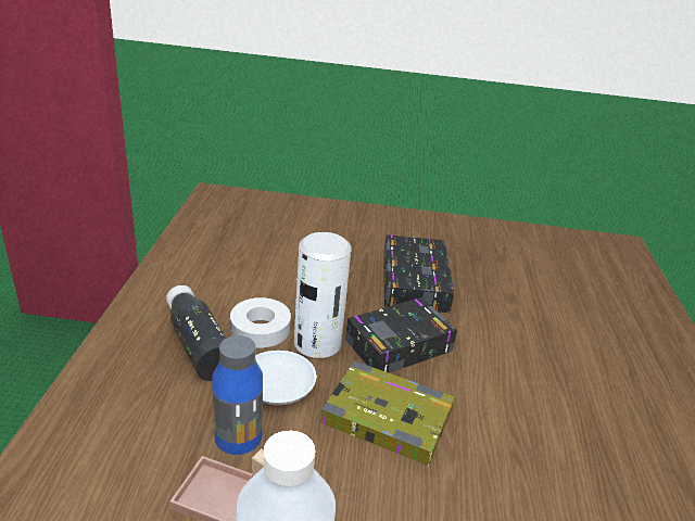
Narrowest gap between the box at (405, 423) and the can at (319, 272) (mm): 32
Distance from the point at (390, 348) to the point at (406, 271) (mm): 156
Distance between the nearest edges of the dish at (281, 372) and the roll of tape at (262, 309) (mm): 24
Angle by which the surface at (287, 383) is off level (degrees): 0
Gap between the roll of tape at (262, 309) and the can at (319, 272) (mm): 10
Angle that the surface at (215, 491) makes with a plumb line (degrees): 90
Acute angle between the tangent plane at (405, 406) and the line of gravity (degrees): 90
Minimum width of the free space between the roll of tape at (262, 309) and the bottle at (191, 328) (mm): 18
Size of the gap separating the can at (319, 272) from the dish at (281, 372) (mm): 13
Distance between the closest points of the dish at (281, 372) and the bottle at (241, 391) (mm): 16
